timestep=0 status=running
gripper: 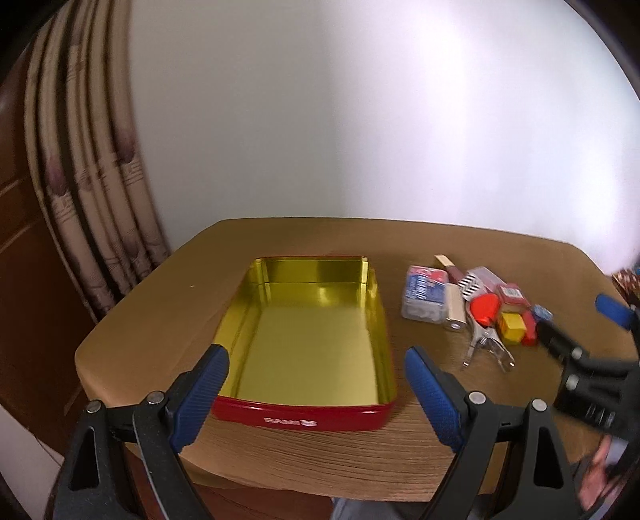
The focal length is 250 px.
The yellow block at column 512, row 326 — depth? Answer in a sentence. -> The yellow block at column 512, row 326 sits 9.9 inches from the camera.
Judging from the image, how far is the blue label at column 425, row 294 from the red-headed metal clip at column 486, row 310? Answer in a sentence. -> The 3D distance between the blue label at column 425, row 294 and the red-headed metal clip at column 486, row 310 comes to 3.8 inches.
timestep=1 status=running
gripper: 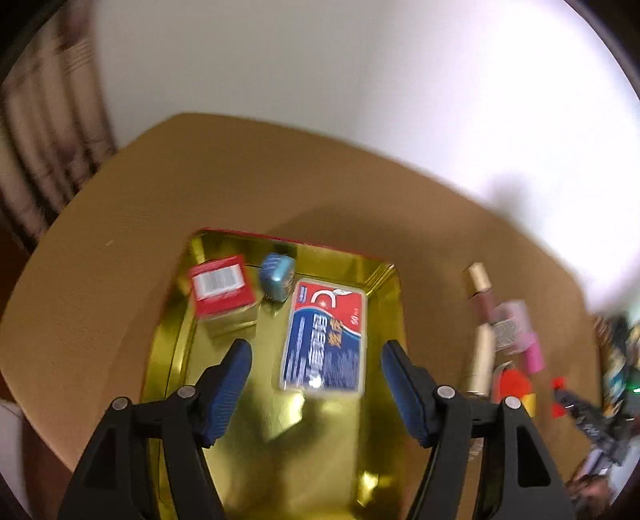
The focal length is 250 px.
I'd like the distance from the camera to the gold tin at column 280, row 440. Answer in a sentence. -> From where the picture was taken, the gold tin at column 280, row 440 is about 6.7 inches away.
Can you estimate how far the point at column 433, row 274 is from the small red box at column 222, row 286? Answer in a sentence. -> distance from the small red box at column 222, row 286 to the point at column 433, row 274 is roughly 9.6 inches
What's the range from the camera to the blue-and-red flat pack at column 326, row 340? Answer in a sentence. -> The picture puts the blue-and-red flat pack at column 326, row 340 at a depth of 7.3 inches.
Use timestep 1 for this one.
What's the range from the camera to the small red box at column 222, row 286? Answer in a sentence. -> The distance from the camera to the small red box at column 222, row 286 is 7.0 inches.
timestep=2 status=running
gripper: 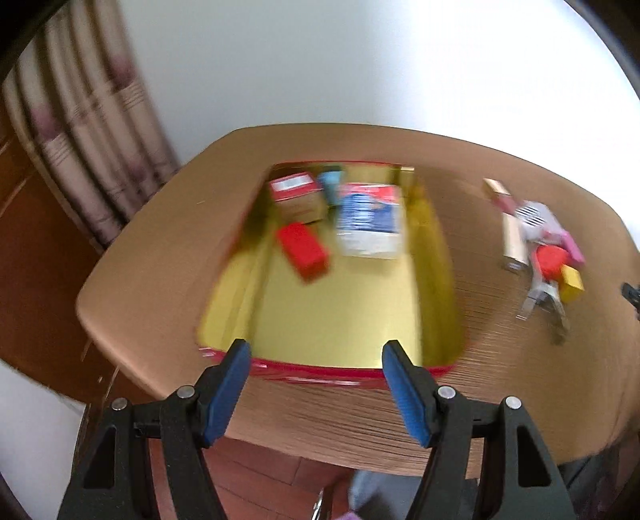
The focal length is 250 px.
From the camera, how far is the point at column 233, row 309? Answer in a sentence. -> The range from the camera to the point at column 233, row 309 is 8.4 inches.
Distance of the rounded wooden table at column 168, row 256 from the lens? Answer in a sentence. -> From where the picture was taken, the rounded wooden table at column 168, row 256 is about 12.0 inches away.
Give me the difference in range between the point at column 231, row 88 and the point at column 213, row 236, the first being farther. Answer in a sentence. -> Measured from the camera, the point at column 231, row 88 sits behind the point at column 213, row 236 by 8.3 inches.
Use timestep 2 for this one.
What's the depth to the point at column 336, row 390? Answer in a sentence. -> The point at column 336, row 390 appears at a camera distance of 7.3 inches.
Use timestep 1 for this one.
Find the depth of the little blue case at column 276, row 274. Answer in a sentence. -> Along the camera's viewing axis, the little blue case at column 276, row 274 is 7.9 inches out.
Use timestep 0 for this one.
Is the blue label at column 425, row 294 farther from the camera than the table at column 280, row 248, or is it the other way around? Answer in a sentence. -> Between the blue label at column 425, row 294 and the table at column 280, row 248, the one lying at greater depth is the table.
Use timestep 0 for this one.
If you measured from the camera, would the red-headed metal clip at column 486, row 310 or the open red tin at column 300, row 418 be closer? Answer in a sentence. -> For the red-headed metal clip at column 486, row 310 versus the open red tin at column 300, row 418, closer to the camera is the open red tin.
